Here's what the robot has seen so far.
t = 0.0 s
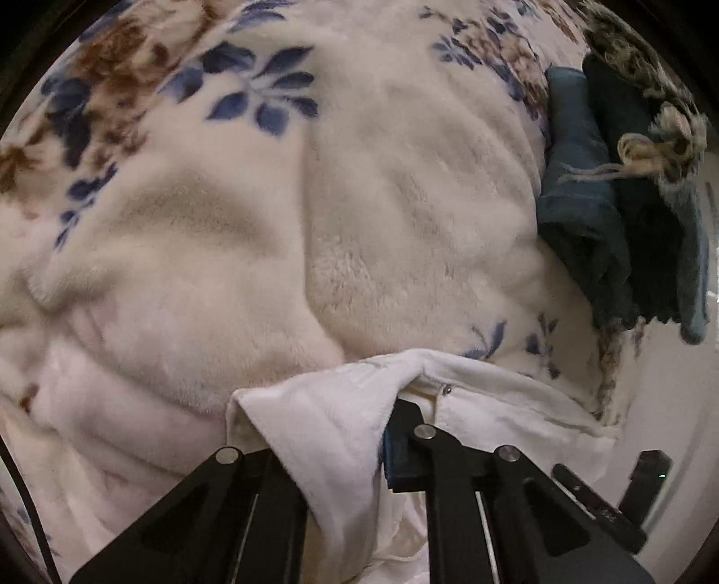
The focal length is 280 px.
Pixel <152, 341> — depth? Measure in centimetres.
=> 7.7 centimetres.
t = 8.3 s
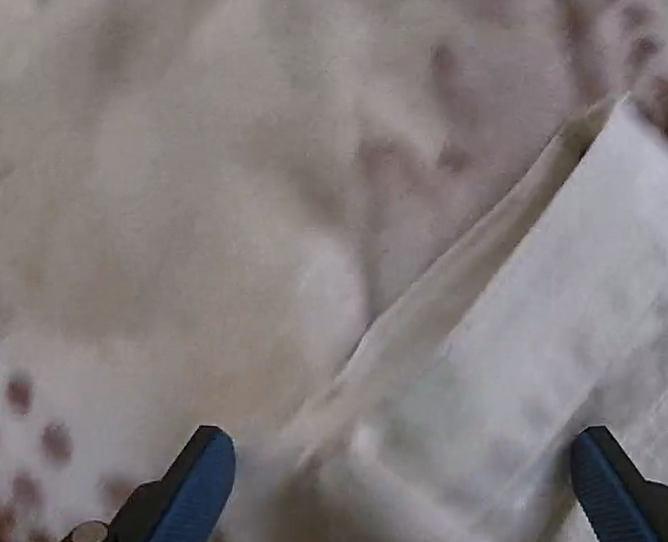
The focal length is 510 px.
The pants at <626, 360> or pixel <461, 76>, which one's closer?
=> The pants at <626, 360>.
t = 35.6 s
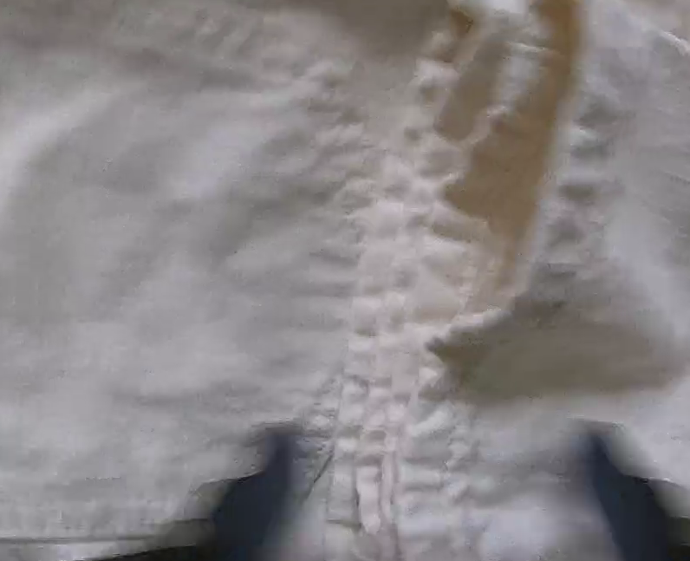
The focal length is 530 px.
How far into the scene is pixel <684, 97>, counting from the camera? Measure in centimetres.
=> 10.9 centimetres.
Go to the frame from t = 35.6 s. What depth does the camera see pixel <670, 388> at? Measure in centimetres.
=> 11.5 centimetres.
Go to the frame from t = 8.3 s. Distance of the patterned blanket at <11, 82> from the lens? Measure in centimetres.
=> 12.7 centimetres.
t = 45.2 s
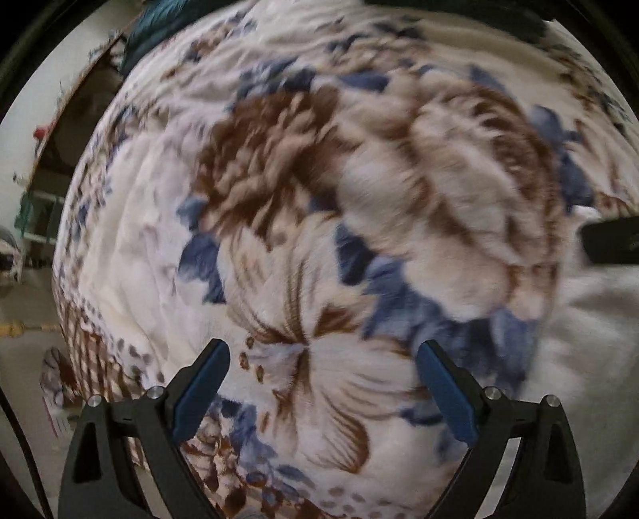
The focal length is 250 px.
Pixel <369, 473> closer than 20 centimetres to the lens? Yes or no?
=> Yes.
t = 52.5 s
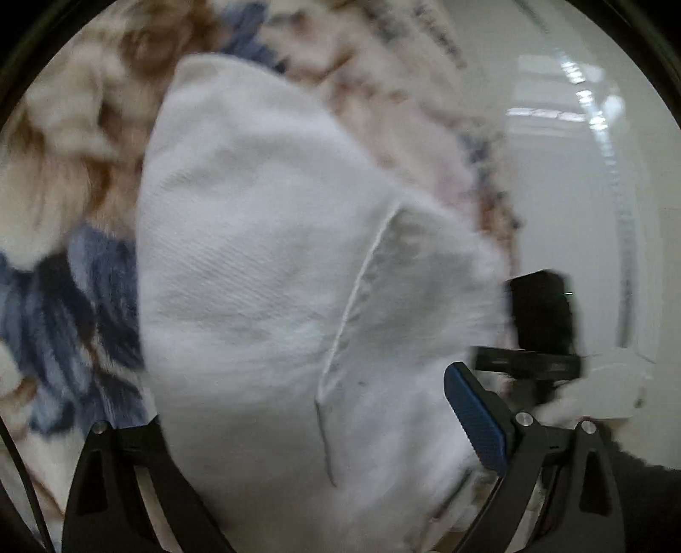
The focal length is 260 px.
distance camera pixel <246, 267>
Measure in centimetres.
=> 12.6 centimetres.
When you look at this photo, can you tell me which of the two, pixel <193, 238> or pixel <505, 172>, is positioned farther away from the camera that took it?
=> Pixel <505, 172>.
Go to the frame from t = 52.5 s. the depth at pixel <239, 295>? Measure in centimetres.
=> 12.4 centimetres.
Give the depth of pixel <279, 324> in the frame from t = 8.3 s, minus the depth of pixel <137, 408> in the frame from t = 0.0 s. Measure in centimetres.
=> 5.7 centimetres.
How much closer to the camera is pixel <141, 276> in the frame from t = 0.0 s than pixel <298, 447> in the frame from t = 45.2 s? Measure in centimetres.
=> 6.9 centimetres.
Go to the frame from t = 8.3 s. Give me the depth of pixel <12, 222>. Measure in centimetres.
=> 12.9 centimetres.
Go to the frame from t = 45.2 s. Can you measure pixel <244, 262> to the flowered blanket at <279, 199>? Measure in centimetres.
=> 5.5 centimetres.
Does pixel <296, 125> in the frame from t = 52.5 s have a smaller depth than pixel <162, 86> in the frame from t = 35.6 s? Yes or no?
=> No.
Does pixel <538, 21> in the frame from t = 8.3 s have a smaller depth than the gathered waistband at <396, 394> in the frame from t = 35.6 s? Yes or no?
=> No.
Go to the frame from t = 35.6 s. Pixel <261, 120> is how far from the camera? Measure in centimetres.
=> 12.1 centimetres.
